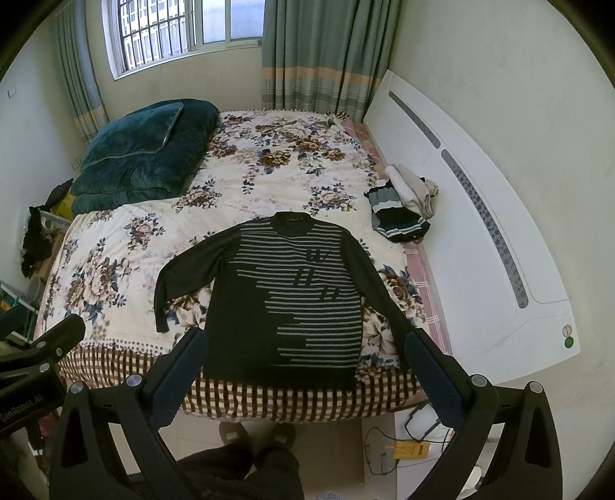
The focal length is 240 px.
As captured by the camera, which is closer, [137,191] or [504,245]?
[504,245]

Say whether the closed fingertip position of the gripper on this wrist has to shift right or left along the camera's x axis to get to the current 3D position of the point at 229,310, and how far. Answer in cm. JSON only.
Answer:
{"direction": "left", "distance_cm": 22.7}

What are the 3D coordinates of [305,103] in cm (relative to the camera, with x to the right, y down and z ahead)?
(1.2, -113.7, 147.1)

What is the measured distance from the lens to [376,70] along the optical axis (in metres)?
1.203

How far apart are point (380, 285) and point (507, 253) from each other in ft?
1.436

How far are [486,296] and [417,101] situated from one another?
0.968 meters

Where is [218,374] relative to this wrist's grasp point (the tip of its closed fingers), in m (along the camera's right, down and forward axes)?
(-0.237, 0.279, 0.451)

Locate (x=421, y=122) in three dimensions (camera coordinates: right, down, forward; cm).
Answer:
(55.4, -65.0, 89.1)

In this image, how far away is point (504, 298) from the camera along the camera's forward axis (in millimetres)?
501

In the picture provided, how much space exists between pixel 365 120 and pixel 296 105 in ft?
1.688

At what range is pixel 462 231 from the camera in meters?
0.696

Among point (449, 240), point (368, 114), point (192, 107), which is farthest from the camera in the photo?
point (368, 114)

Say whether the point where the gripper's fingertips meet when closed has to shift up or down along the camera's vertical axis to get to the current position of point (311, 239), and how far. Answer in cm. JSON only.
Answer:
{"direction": "up", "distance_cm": 11.1}

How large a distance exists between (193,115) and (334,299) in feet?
3.830

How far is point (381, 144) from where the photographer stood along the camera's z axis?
4.112ft

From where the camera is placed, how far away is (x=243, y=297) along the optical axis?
0.723 meters

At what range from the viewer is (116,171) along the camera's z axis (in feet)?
2.763

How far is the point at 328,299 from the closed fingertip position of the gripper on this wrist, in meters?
0.619

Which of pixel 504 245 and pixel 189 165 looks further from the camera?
pixel 189 165

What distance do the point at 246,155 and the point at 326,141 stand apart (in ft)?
1.436

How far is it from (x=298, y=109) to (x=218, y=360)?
5.451ft

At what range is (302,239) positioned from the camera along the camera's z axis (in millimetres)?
854

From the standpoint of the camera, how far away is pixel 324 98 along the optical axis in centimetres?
145.5

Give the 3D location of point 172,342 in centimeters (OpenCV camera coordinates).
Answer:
(-40.0, 24.8, 61.6)

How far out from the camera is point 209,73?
124.2 cm

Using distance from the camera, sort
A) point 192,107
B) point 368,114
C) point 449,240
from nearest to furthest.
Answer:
point 449,240 < point 192,107 < point 368,114
